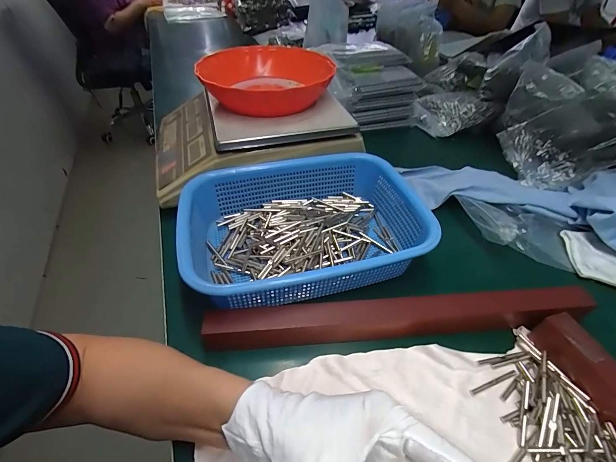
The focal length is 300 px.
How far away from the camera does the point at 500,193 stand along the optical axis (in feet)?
1.47

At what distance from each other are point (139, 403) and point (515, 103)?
2.396 feet

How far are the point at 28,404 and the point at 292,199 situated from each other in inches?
13.79

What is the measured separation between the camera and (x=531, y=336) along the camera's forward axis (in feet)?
1.04

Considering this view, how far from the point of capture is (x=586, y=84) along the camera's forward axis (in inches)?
22.36

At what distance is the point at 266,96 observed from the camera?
0.40 metres

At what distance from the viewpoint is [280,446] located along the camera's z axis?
17.4 centimetres

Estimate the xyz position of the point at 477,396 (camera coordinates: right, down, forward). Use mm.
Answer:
(157, 154, 283)

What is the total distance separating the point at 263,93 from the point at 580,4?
2401 mm

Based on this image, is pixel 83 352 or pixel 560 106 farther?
pixel 560 106

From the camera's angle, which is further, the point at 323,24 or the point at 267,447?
the point at 323,24

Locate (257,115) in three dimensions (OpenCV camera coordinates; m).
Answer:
(-0.074, -0.169, 0.444)

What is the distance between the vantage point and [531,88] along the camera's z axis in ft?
1.84

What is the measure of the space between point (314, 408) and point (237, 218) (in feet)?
0.99

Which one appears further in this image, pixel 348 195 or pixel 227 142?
pixel 348 195

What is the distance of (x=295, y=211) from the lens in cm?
43.5

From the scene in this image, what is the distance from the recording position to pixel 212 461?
0.24 m

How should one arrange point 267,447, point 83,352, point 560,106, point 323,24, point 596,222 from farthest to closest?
point 323,24, point 560,106, point 596,222, point 83,352, point 267,447

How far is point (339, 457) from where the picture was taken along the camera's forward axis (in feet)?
0.53

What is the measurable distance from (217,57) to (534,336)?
0.57 m

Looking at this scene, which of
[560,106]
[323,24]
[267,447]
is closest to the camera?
[267,447]

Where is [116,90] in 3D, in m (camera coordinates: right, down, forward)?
(-1.147, -0.844, 1.827)

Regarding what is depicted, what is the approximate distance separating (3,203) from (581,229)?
2174 mm
